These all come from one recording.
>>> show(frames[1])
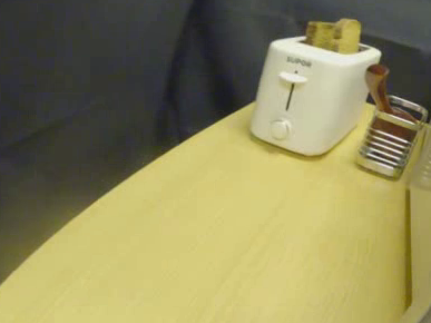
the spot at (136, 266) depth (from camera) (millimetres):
314
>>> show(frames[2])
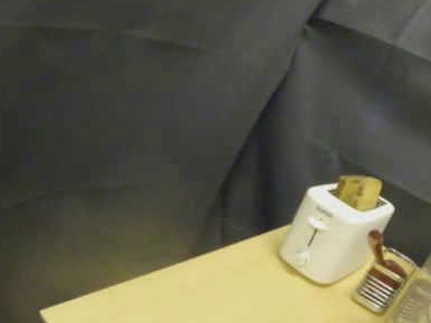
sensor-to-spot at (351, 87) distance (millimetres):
985
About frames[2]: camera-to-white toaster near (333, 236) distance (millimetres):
585
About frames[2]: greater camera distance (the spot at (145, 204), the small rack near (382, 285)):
spot at (145, 204)
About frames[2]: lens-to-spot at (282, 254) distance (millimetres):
653
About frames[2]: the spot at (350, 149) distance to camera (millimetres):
981
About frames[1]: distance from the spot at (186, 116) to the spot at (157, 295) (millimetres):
801
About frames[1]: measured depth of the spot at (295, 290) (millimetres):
293
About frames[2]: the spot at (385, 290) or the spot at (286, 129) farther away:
spot at (286, 129)
